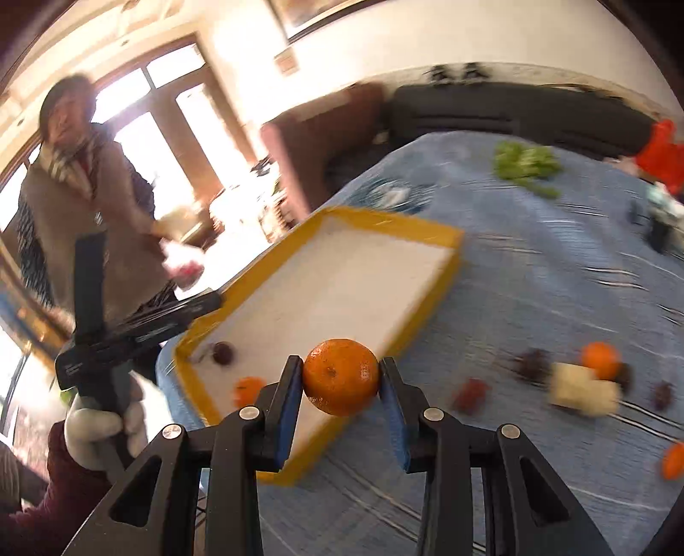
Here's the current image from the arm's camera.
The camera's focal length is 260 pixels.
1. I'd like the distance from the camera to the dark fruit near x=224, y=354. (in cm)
28.9
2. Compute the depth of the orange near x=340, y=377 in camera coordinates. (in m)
0.103
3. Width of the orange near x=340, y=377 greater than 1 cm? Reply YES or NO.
YES
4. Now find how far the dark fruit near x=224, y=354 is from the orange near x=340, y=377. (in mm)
234
